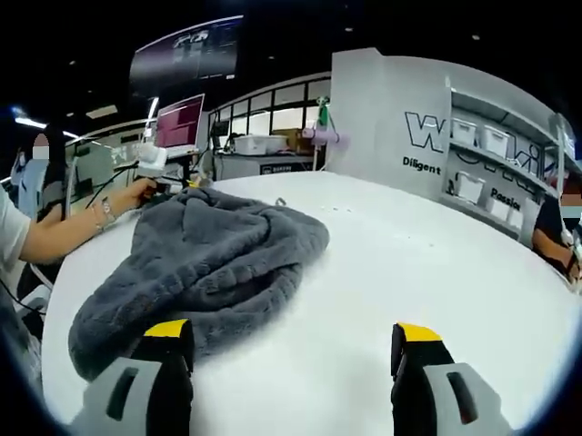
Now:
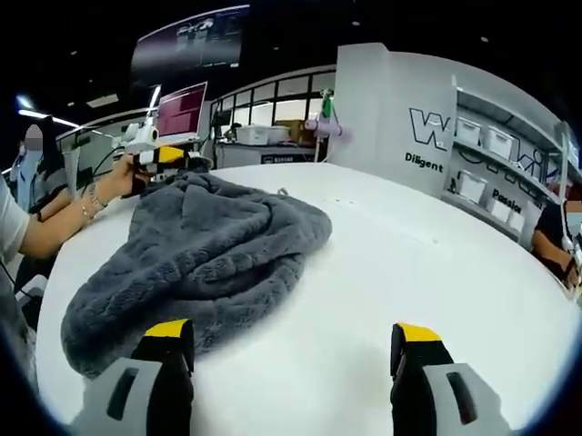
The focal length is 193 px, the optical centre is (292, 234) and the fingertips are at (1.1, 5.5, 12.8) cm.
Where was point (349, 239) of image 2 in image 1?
[347, 247]
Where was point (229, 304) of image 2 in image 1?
[230, 312]
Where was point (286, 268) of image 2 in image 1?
[285, 278]
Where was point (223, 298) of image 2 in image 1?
[224, 308]
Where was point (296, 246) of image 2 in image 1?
[293, 257]
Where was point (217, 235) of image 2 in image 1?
[218, 248]
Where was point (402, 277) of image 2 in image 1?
[399, 282]
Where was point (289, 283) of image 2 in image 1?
[287, 293]
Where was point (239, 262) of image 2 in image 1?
[239, 274]
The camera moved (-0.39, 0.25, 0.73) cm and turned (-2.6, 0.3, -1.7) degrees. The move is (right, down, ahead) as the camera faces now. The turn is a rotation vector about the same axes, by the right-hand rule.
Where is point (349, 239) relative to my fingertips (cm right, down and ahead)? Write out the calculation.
Match in image 1: (347, 247)
Lens distortion: small
With the camera's turn undone = (347, 247) rotated by (2.6, -0.3, 1.7) degrees = (346, 240)
Disparity in x = 346 - 349 = -3 px, too small to triangulate
Depth: about 29.8 cm
Right of the camera: about 9.1 cm
Down from the camera: about 0.8 cm
Offset = (right, down, depth) - fingertips = (9.1, 0.8, 29.8) - (1.1, 5.5, 12.8) = (8.0, -4.7, 17.0) cm
Between the fingers? no
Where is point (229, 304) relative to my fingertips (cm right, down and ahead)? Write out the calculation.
Match in image 1: (230, 312)
Lens distortion: small
With the camera's turn undone = (230, 312) rotated by (2.6, -0.3, 1.7) degrees = (228, 300)
Disparity in y = 300 - 304 = -4 px, too small to triangulate
Depth: about 13.7 cm
Right of the camera: about -4.9 cm
Down from the camera: about 5.5 cm
Offset = (right, down, depth) - fingertips = (-4.9, 5.5, 13.7) - (1.1, 5.5, 12.8) = (-6.0, 0.0, 0.9) cm
Between the fingers? no
